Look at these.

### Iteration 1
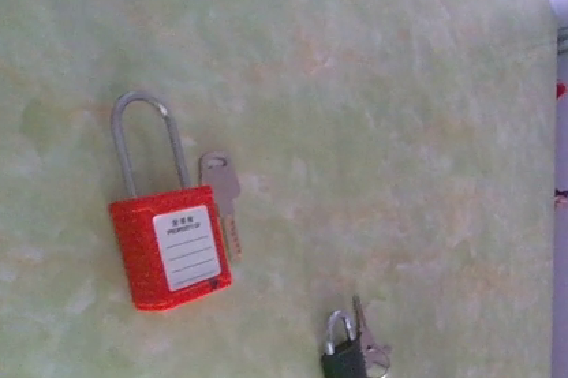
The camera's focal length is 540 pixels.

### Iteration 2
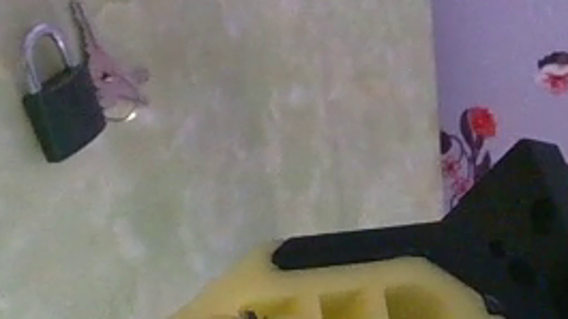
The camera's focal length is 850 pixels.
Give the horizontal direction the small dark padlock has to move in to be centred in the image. right
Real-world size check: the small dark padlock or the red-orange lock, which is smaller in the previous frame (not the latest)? small dark padlock
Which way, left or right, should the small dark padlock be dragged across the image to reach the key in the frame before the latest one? left
